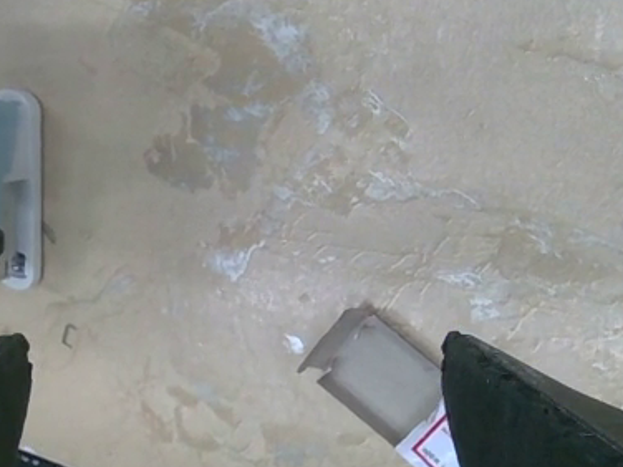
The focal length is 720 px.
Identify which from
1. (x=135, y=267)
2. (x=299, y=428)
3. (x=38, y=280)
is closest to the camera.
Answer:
(x=299, y=428)

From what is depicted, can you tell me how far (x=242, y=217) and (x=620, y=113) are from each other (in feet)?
0.51

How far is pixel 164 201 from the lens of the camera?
0.34 meters

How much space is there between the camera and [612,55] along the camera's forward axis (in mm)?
252

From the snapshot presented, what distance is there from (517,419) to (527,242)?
0.561 feet

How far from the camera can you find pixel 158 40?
32.2 centimetres

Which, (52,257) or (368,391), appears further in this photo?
(52,257)

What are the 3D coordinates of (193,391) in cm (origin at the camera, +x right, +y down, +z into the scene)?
(-6.0, 7.9, 35.2)

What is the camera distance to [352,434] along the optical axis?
0.32 meters

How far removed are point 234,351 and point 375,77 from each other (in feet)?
0.47

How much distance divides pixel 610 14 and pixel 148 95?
19.1 centimetres

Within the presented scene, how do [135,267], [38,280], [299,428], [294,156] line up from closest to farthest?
[294,156] < [299,428] < [135,267] < [38,280]

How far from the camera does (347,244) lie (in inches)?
11.96

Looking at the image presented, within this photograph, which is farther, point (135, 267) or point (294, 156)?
point (135, 267)

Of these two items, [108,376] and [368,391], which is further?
[108,376]

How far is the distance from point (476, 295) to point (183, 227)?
136 millimetres

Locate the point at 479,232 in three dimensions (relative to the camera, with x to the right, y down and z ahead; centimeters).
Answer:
(6.3, 0.0, 28.1)

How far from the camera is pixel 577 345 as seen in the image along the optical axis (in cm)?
27.4

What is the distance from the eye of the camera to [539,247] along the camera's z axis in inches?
10.74

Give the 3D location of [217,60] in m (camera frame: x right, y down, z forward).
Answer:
(-0.041, -0.075, 0.312)

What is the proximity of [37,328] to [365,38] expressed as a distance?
242 mm

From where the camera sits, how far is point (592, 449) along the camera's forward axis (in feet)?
0.29

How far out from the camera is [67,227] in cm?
36.7
